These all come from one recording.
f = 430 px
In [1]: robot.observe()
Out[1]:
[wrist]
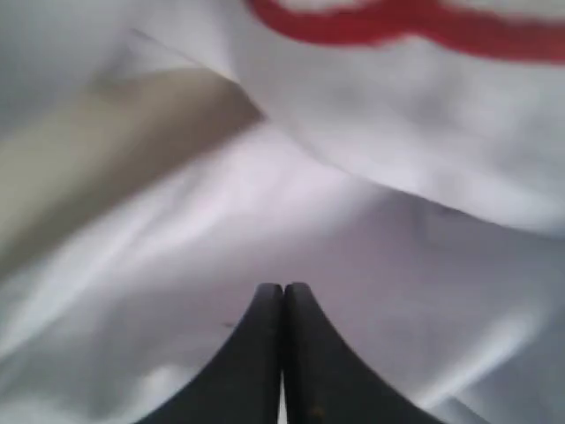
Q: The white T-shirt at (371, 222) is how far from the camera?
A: about 17.1 cm
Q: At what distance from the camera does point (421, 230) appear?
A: about 17.2 cm
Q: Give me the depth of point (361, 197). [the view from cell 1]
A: about 17.2 cm
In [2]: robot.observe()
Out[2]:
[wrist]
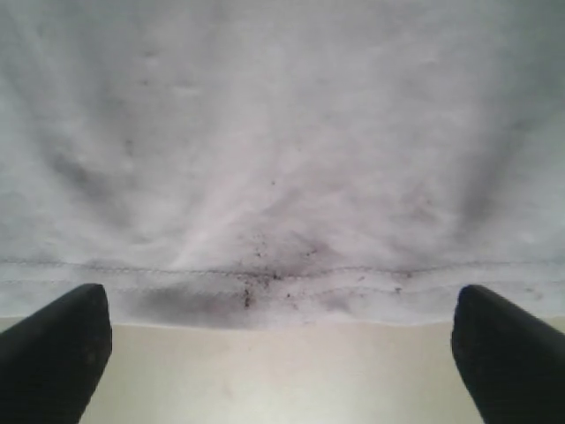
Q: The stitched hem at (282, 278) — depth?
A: about 14.1 cm
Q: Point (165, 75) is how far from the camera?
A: about 12.0 cm
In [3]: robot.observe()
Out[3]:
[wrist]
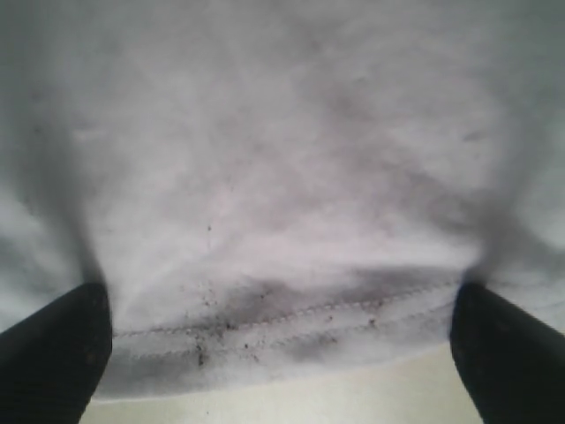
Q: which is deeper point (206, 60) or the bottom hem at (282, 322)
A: the bottom hem at (282, 322)
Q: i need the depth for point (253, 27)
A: about 9.5 cm
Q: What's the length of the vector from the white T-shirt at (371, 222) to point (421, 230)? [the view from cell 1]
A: about 2.0 cm
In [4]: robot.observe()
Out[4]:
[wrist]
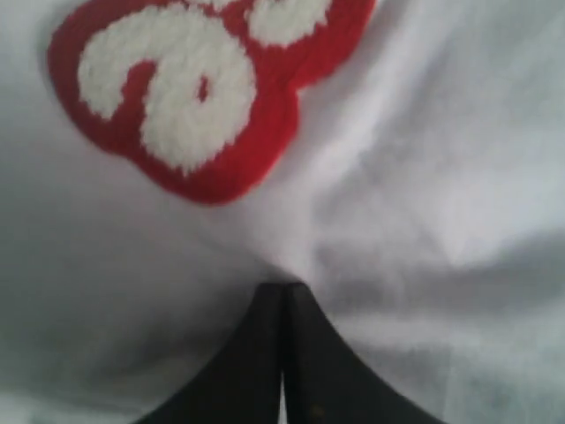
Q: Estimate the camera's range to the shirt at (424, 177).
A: about 11.8 cm
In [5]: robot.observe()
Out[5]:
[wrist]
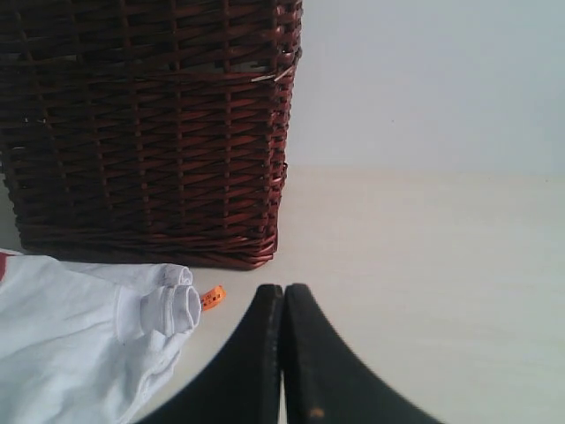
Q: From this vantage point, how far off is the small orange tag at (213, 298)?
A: about 40.3 cm
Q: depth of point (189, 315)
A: about 38.2 cm
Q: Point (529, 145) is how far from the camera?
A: about 63.8 cm
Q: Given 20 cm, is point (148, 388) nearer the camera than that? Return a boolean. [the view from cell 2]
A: true
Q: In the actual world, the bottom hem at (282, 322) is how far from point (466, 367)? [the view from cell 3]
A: about 4.9 cm
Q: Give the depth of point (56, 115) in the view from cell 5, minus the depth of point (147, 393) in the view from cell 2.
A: 21.4 cm
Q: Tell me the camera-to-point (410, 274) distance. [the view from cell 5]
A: about 44.8 cm
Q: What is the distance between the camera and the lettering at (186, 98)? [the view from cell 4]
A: about 11.0 cm
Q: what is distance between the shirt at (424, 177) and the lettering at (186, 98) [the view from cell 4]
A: about 6.6 cm
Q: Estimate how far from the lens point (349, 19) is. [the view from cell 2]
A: about 11.0 cm
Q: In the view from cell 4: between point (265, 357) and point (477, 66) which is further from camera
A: point (477, 66)
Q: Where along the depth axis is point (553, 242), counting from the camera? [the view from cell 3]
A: about 11.2 cm
